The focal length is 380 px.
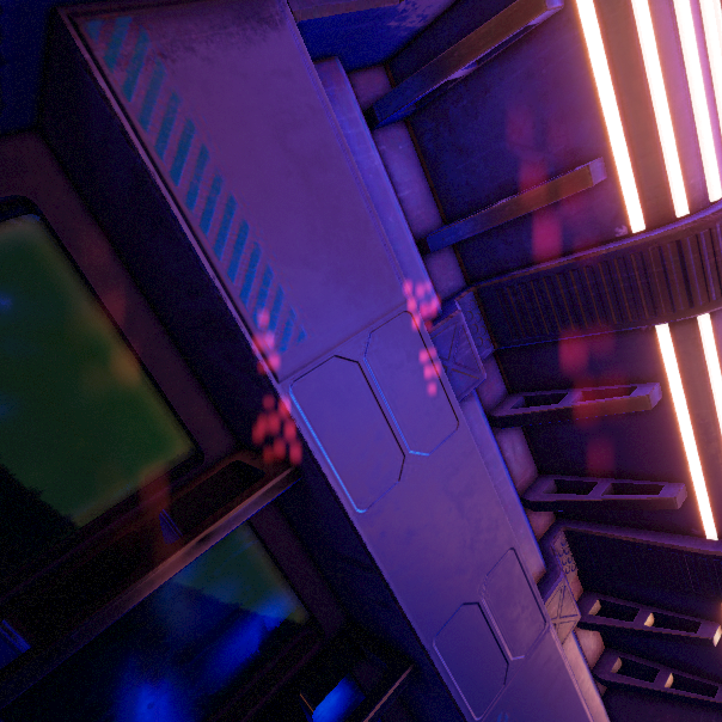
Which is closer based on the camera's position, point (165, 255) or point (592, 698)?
point (165, 255)

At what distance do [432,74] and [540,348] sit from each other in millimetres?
1495

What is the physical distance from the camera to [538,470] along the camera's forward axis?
8.73 ft

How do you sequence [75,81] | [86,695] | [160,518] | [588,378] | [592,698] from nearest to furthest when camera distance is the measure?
1. [75,81]
2. [160,518]
3. [86,695]
4. [588,378]
5. [592,698]

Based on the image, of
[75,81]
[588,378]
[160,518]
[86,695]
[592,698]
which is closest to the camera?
[75,81]

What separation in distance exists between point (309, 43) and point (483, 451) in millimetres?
2046

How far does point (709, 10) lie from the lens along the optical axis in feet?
4.77

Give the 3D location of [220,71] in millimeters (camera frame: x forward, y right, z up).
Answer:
(1133, -419, 864)

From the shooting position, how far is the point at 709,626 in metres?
2.48

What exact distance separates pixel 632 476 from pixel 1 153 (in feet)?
10.9

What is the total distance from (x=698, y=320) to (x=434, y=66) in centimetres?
165

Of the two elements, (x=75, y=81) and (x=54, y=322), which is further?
(x=54, y=322)

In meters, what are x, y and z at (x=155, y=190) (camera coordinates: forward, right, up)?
(1.07, -0.58, 0.48)

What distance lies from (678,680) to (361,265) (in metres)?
3.91

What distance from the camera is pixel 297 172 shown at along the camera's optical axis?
49.6 inches

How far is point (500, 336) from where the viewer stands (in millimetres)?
2236

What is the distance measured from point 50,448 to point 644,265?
2.60 meters

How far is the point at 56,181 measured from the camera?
137 cm

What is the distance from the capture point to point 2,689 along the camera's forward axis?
1051 mm

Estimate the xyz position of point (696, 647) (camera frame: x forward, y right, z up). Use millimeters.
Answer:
(2673, 2325, -1984)

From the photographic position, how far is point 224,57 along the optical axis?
1136 mm

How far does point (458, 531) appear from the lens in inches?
66.3
